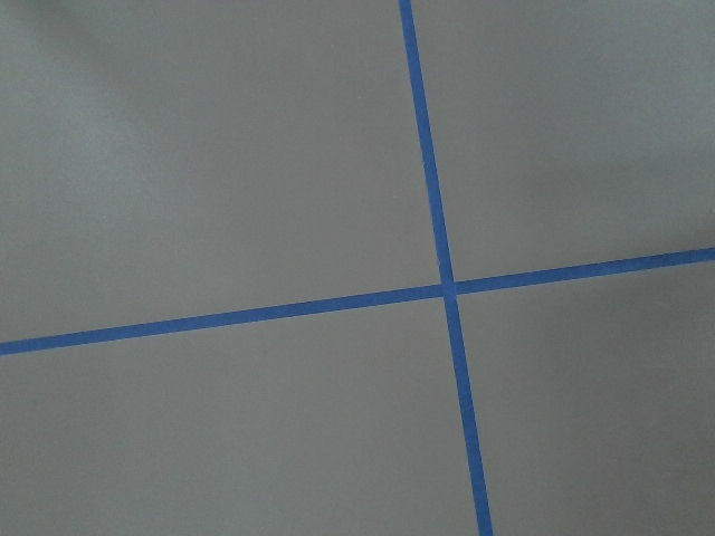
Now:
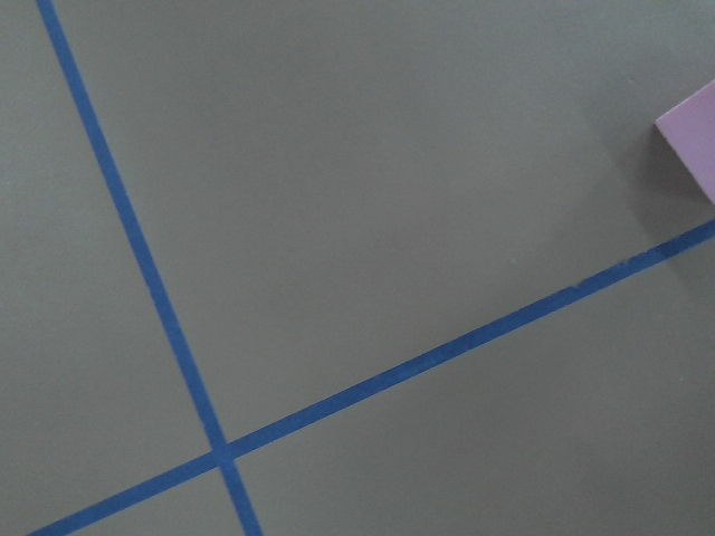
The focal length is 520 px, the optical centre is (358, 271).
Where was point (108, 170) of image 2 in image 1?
[417, 56]
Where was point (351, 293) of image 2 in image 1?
[580, 197]
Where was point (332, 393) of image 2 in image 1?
[545, 268]
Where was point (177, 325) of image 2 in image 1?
[439, 184]
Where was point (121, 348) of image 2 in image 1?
[392, 190]
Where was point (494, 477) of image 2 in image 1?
[656, 367]
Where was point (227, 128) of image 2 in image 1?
[516, 50]
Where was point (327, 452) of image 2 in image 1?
[530, 311]
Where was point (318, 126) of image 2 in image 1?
[588, 67]
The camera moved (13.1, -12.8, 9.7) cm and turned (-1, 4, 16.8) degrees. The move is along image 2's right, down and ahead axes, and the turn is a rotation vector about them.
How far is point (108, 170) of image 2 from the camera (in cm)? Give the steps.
In image 1: (417, 56)
Lens distortion: small
Without the rotation = (417, 56) rotated by (1, -4, -16.8) degrees = (315, 43)
Disparity in x = 315 − 108 = 207 px
Pixels from centre = 315 − 358 = -43 px
Depth = (focal length × move right − pixels from centre × move ahead) / disparity = (520 × 13.1 − (-43) × 9.7) / 207 = (6812 − (-417.1)) / 207 = 7229.1 / 207 = 34.9 cm
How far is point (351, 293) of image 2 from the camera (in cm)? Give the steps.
In image 1: (580, 197)
Lens distortion: small
Without the rotation = (580, 197) rotated by (1, -4, -16.8) degrees = (508, 135)
Disparity in y = 135 − 293 = -158 px
Pixels from centre = 135 − 271 = -136 px
Depth = (focal length × move down − pixels from centre × move ahead) / disparity = (520 × (-12.8) − (-136) × 9.7) / (-158) = (-6656 − (-1319.2)) / (-158) = -5336.8 / (-158) = 33.8 cm
